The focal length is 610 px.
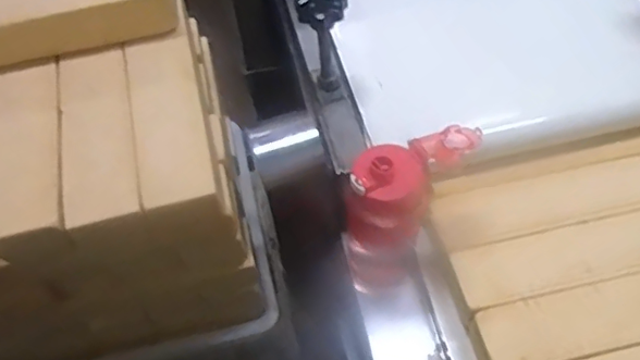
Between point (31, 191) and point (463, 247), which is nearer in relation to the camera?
point (31, 191)

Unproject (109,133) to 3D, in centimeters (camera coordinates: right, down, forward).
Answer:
(-22.6, -4.9, 66.4)

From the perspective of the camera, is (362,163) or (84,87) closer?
(362,163)

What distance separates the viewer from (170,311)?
2.591 feet

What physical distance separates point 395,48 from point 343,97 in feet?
0.688

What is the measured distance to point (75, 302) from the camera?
72.6 cm

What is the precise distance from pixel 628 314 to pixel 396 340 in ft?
0.829

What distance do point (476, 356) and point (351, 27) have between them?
51.5 cm

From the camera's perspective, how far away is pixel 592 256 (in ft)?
2.279

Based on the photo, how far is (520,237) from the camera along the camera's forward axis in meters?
0.712

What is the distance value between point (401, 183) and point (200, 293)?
12.70 inches

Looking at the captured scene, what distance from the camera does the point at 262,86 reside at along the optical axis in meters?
1.160

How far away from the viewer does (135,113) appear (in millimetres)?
674

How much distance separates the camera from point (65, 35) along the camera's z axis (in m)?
0.722

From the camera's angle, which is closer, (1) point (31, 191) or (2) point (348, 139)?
(1) point (31, 191)

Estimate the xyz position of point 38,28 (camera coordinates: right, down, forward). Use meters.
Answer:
(-0.316, -0.169, 0.708)

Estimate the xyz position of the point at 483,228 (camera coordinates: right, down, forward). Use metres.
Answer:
(0.194, 0.059, 0.716)

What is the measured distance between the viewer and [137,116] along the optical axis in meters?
0.671

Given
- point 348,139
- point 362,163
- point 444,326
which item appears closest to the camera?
point 362,163

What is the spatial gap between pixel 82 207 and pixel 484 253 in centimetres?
44.2

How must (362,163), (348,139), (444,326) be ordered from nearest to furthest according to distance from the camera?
(362,163), (444,326), (348,139)

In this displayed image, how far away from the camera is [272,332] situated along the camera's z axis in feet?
3.290

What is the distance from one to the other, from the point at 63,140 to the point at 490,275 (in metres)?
0.494
